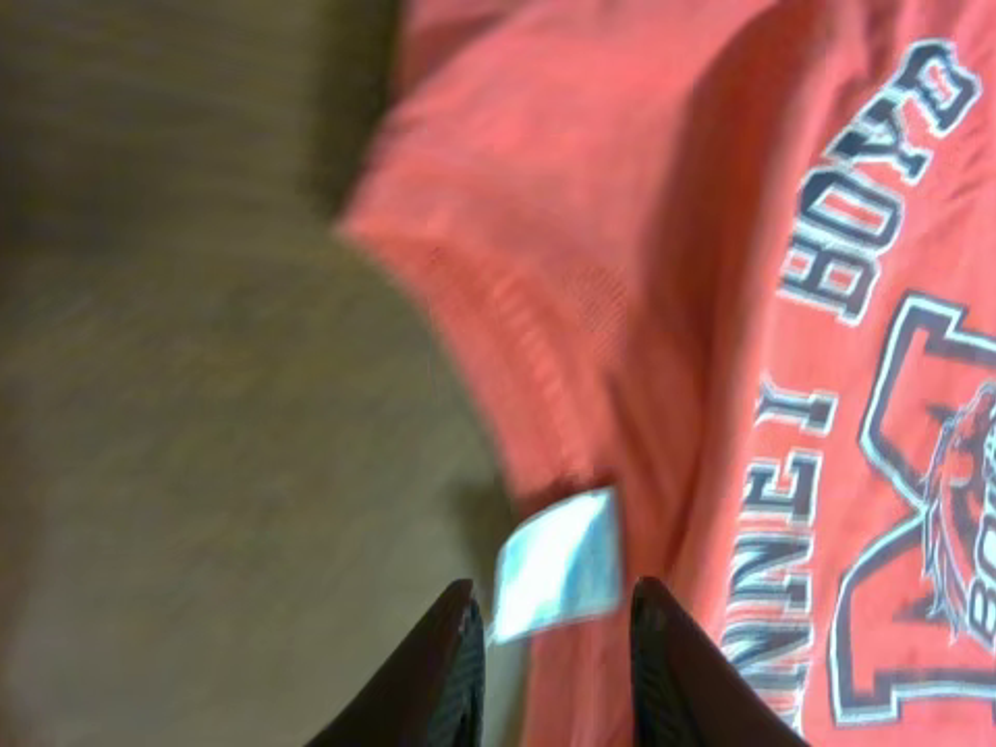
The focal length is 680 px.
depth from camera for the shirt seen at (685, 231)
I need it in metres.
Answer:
Approx. 0.179 m.
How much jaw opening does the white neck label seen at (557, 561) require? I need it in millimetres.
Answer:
Approx. 33 mm.
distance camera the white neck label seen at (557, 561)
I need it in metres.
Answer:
Approx. 0.168 m.
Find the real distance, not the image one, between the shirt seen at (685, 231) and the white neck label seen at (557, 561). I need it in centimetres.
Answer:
Approx. 9.2 cm.
